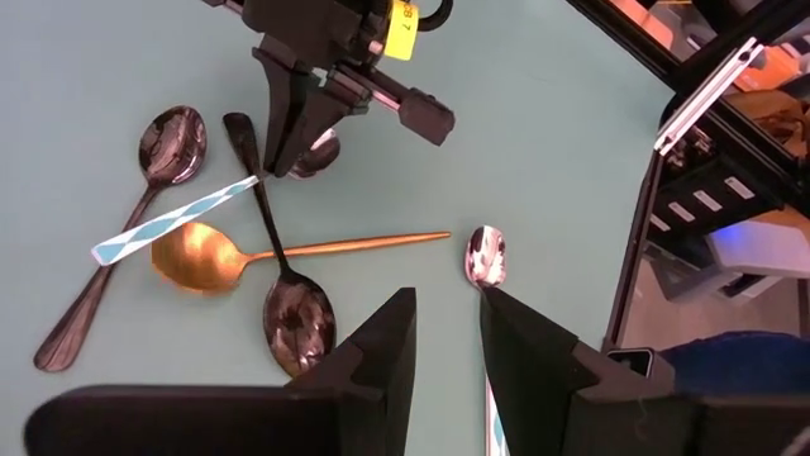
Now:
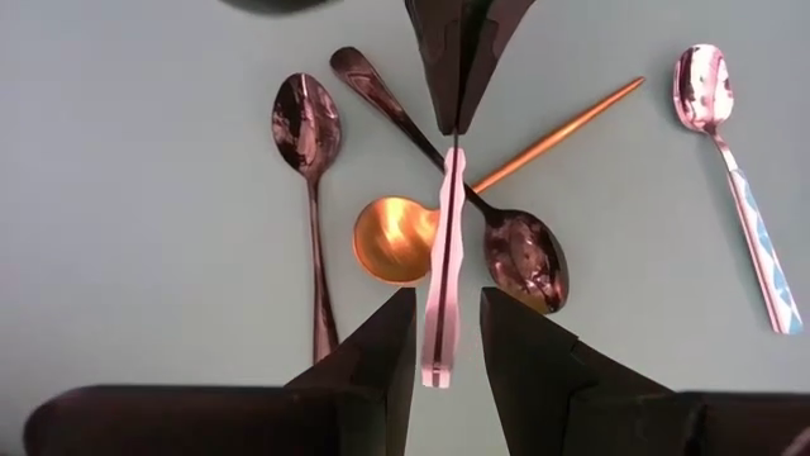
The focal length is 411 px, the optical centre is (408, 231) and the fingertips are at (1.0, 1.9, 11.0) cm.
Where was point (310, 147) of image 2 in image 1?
[167, 156]
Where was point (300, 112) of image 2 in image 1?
[175, 124]
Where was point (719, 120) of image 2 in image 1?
[489, 282]
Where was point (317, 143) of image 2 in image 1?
[174, 157]
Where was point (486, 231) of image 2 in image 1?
[277, 285]
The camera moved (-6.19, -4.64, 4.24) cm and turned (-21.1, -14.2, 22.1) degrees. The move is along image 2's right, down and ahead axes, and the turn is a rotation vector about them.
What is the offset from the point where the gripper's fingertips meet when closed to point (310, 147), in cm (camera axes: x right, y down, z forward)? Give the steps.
In image 1: (167, 156)
Lens distortion: small
Without the rotation = (167, 156) rotated by (21.1, 14.2, -22.1) degrees = (233, 85)
Parallax in x = 233 − 310 = -77 px
Pixels from centre = 233 − 408 = -175 px
Depth = (focal length × move right − pixels from centre × move ahead) / parallax = (411 × (-6.19) − (-175) × 4.24) / (-77) = (-2544.09 − (-742)) / (-77) = -1802.09 / (-77) = 23.4 cm
Right of the camera = (x − centre x) × depth / focal length = (310 − 408) × 23.4 / 411 = -5.6 cm
Down from the camera = (y − centre y) × depth / focal length = (147 − 231) × 23.4 / 411 = -4.8 cm
From the fingertips = (right, down, depth) − fingertips = (-5.6, -4.8, 23.4) − (1.0, 1.9, 11.0) = (-6.6, -6.7, 12.4) cm
Between the fingers? no
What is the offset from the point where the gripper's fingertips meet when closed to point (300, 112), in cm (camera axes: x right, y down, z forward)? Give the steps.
In image 1: (175, 124)
Lens distortion: small
Without the rotation = (175, 124) rotated by (21.1, 14.2, -22.1) degrees = (222, 51)
Parallax in x = 222 − 300 = -78 px
Pixels from centre = 222 − 408 = -186 px
Depth = (focal length × move right − pixels from centre × move ahead) / parallax = (411 × (-6.19) − (-186) × 4.24) / (-78) = (-2544.09 − (-788.64)) / (-78) = -1755.45 / (-78) = 22.5 cm
Right of the camera = (x − centre x) × depth / focal length = (300 − 408) × 22.5 / 411 = -5.9 cm
Down from the camera = (y − centre y) × depth / focal length = (112 − 231) × 22.5 / 411 = -6.5 cm
From the fingertips = (right, down, depth) − fingertips = (-5.9, -6.5, 22.5) − (1.0, 1.9, 11.0) = (-6.9, -8.4, 11.5) cm
Between the fingers? no
